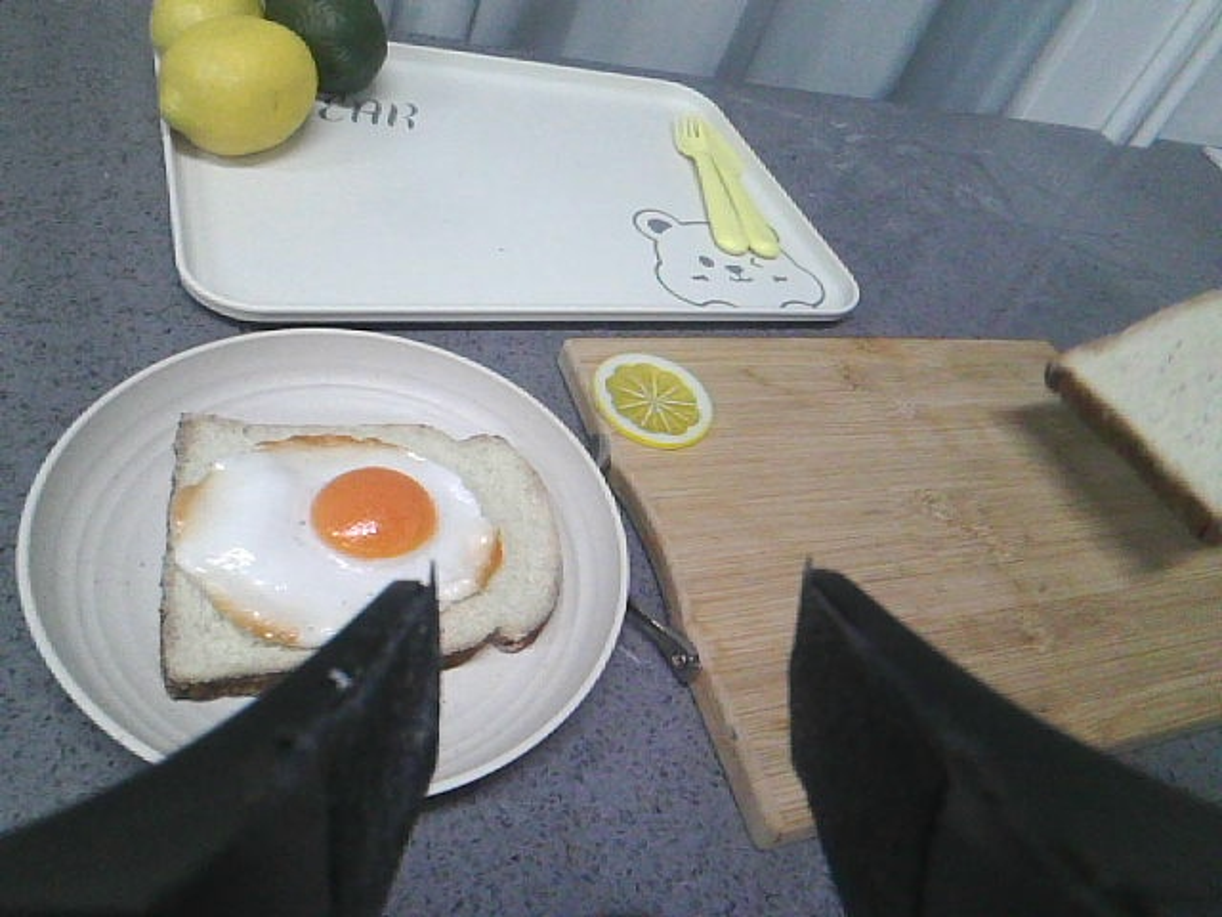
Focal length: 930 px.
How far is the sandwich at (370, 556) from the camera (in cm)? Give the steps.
Physical size ≈ 13.2 cm
Opposite edges: (165, 556), (560, 556)
Size in the image = 560 − 165 = 395 px
Distance = focal length × physical size / size in the image = 930 × 13.2 / 395 = 31.1 cm
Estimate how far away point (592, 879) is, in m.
0.289
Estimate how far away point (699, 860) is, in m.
0.304
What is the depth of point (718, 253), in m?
0.571
